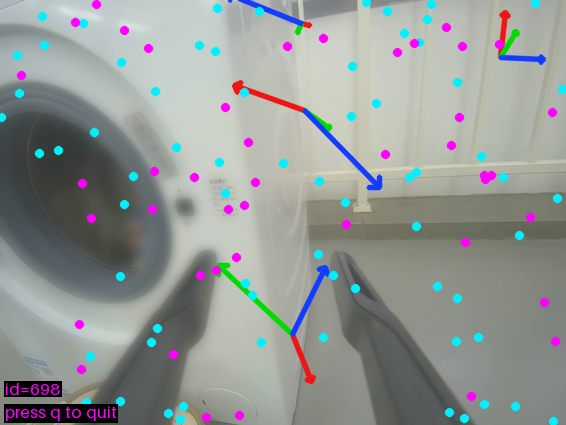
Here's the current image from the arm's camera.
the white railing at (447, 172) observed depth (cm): 113.7
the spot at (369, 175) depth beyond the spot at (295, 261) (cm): 63.7
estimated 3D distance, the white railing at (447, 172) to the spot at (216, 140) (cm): 109.0
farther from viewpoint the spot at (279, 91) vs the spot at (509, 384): spot at (509, 384)
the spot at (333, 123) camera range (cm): 118.1
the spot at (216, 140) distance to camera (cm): 29.8
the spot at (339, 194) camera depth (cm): 132.6
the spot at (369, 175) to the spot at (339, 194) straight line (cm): 17.2
